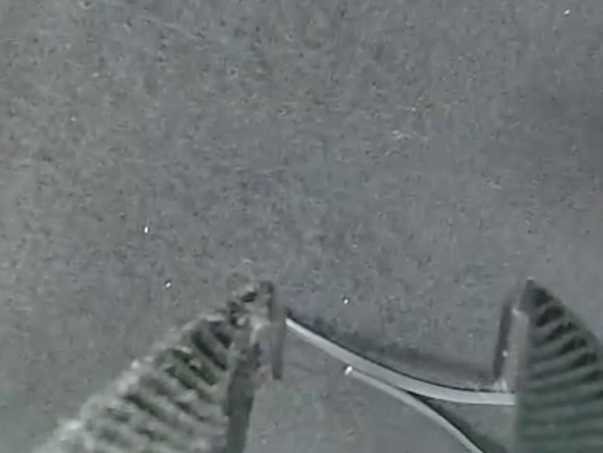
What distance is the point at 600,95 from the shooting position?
0.636 ft

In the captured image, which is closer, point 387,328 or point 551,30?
point 551,30

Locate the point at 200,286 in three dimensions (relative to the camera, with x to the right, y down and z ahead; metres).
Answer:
(-0.032, 0.019, 0.222)

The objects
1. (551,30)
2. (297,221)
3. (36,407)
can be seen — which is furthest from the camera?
(36,407)

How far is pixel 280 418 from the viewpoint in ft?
0.783

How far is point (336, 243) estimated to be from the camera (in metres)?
0.214

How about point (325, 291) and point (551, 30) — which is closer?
point (551, 30)

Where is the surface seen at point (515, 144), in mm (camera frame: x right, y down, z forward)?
(62, -24, 200)

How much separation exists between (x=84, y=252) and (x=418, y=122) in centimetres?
10.9

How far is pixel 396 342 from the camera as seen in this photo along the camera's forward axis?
8.90 inches

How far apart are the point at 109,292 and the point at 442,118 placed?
0.116 metres

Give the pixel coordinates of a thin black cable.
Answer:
(390, 382)

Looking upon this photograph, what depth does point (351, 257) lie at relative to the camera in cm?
21.6

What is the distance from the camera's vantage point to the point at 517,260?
0.214 metres

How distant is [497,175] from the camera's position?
20.4 cm

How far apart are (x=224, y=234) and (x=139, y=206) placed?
2.7 cm

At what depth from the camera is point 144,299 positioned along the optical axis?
0.736 feet

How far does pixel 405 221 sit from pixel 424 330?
1.49 inches
